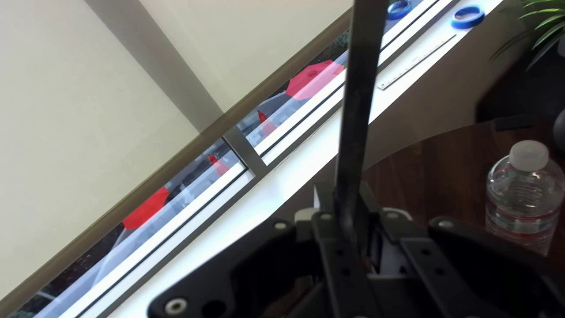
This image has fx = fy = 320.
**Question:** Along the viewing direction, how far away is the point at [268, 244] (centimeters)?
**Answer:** 10.9 cm

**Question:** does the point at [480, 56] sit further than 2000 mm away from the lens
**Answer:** nope

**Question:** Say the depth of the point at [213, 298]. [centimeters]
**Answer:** 8.6 cm

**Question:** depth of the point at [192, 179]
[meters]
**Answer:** 1.035 m

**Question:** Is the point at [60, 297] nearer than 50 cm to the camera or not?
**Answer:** nope

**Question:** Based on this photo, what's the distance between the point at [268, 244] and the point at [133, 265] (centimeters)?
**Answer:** 104.5 cm

